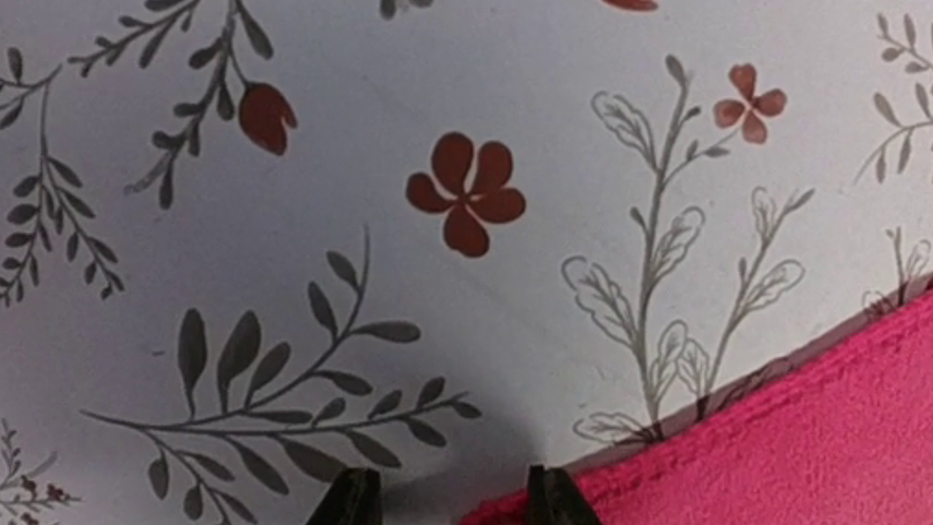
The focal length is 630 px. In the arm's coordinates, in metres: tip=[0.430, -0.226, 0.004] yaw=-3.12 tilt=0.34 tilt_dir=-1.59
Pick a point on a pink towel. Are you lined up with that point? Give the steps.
Pink towel: pixel (871, 490)
Where the gripper would land: (454, 488)
Gap right in the image ≈ 0.086 m
Gap up in the image ≈ -0.013 m
Image right, in the arm's axes = (cos(yaw), sin(yaw)) = (cos(-3.12), sin(-3.12)) = (-1.000, -0.022)
Image up, in the arm's axes = (-sin(yaw), cos(yaw)) = (0.022, -1.000)
Move = gap right × image right + gap up × image up = 0.086 × (-1.000, -0.022) + (-0.013) × (0.022, -1.000) = (-0.086, 0.011) m
Target = tip + move = (0.430, -0.226) + (-0.086, 0.011) = (0.344, -0.215) m
Length of the move = √((-0.086)² + 0.011²) = 0.087 m
Lined up (within 0.02 m)? 0.087 ≥ 0.02, so no
